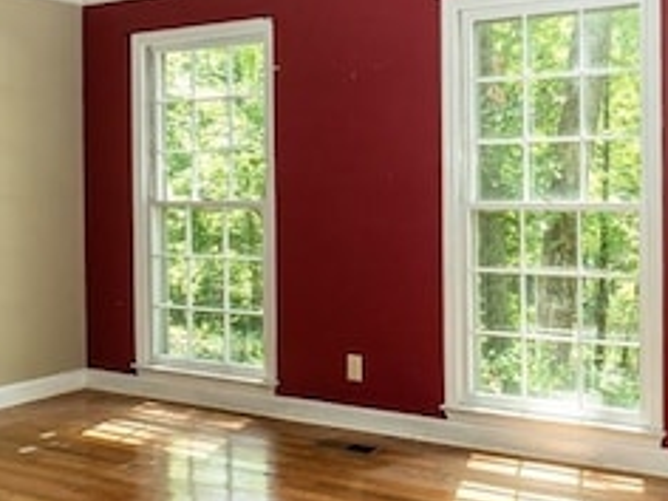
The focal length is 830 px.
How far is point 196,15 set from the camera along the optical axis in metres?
5.11

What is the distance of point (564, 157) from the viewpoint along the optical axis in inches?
151

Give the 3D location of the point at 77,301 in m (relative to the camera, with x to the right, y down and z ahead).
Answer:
(-1.58, 0.30, 5.78)

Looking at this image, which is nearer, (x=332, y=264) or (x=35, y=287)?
(x=332, y=264)

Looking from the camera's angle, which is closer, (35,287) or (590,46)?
(590,46)

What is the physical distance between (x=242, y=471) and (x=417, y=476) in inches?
31.6

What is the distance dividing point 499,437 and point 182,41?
2997 millimetres

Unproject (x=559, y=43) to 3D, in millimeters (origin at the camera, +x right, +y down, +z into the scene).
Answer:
(1083, -994, 3793)

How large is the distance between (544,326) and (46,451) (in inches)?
98.7

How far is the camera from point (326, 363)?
4.68 metres

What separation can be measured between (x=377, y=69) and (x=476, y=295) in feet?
4.26

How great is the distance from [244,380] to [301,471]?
121 cm

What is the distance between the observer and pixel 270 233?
4856 mm

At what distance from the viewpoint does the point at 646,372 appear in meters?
3.58

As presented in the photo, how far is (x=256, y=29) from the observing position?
483cm

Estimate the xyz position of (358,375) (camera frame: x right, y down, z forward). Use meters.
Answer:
(0.16, 0.66, 4.56)

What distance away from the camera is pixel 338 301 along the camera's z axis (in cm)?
460

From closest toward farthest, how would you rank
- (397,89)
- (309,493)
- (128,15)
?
(309,493), (397,89), (128,15)

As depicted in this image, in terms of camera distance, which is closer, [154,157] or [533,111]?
[533,111]

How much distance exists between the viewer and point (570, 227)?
3.84m

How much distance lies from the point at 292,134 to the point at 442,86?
0.99 meters

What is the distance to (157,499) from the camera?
3708 mm

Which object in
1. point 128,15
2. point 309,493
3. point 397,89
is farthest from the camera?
point 128,15
